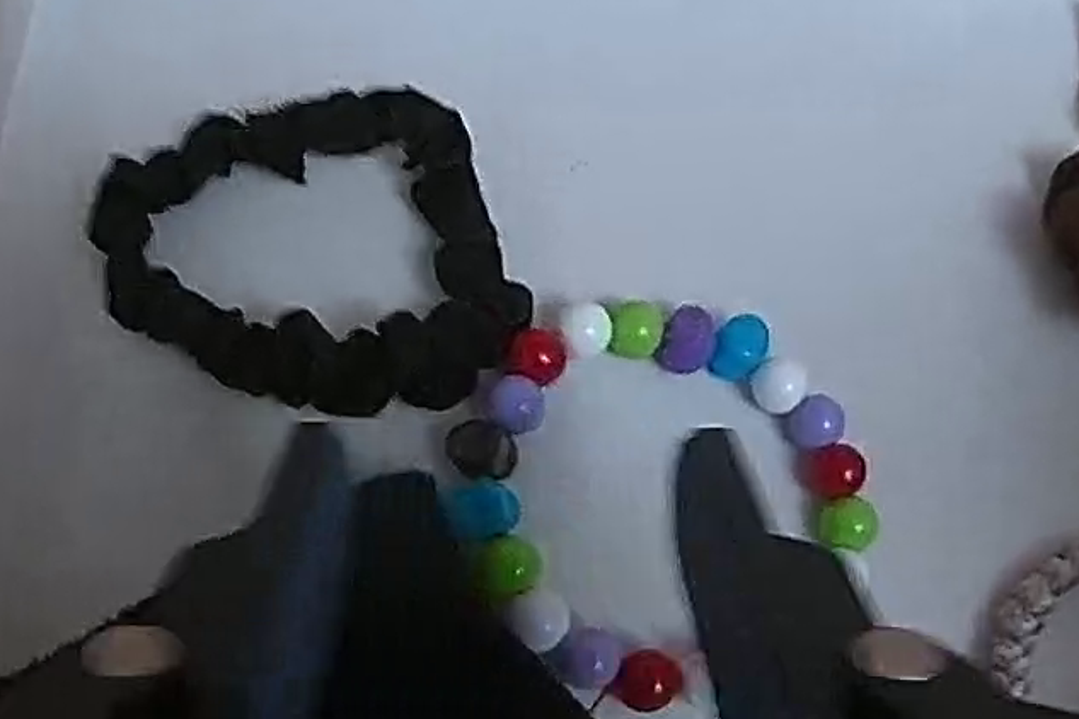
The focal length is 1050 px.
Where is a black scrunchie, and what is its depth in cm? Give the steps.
Location: (428, 360)
Edges: (107, 301), (495, 232)
Span in the image = √((495 − 107)² + (301 − 232)²) = 394 px
Actual span ≈ 6.4 cm
Depth = focal length × actual span ÷ span in the image = 1050 × 6.4 ÷ 394 = 17.1 cm
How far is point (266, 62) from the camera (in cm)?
19.5
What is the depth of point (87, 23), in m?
0.194
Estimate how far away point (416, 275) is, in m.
0.176
